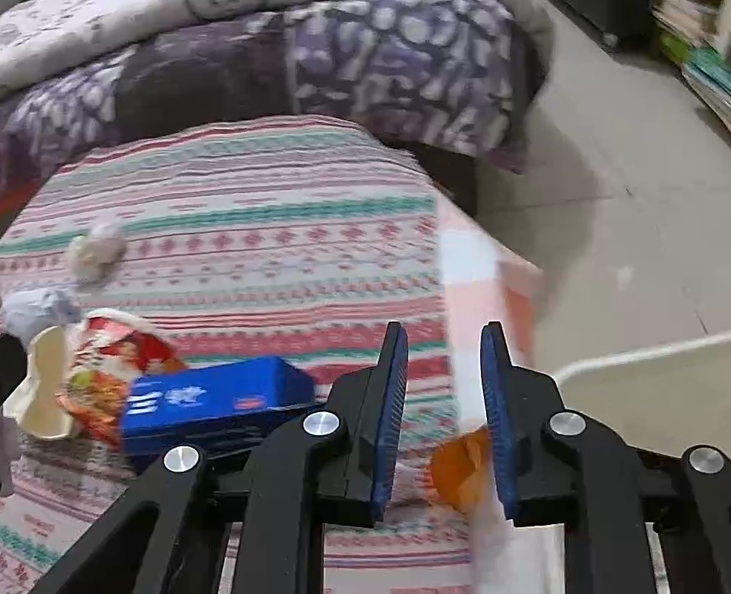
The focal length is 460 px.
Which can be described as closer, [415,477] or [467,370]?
[415,477]

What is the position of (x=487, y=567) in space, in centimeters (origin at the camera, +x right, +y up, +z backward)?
(5.5, -14.3, -20.2)

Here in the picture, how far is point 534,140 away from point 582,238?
0.889 feet

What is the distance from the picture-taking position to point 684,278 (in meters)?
0.558

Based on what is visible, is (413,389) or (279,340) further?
(279,340)

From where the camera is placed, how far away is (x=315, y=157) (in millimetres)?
439

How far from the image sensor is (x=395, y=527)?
8.88 inches

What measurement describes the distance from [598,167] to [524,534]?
2.375 feet

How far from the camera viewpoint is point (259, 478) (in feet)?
0.230

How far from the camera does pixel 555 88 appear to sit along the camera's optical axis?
2.999ft

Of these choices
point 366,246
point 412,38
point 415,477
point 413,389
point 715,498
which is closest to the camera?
point 715,498

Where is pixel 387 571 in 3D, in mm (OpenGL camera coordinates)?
(5, -146, -212)

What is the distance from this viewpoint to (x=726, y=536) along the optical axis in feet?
0.141

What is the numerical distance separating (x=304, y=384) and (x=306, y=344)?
5.2cm

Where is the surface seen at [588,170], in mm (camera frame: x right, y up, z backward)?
(399, 223, -732)

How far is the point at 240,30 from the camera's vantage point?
1.628ft

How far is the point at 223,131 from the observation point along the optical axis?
49.7 centimetres

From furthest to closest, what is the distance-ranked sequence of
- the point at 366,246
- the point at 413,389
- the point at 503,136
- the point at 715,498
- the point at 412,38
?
the point at 503,136
the point at 412,38
the point at 366,246
the point at 413,389
the point at 715,498

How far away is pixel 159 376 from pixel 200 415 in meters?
0.047

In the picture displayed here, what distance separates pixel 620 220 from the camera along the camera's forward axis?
0.648 metres

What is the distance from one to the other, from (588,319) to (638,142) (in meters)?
0.459

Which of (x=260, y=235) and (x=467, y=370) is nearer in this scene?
(x=467, y=370)

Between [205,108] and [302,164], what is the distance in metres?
0.193
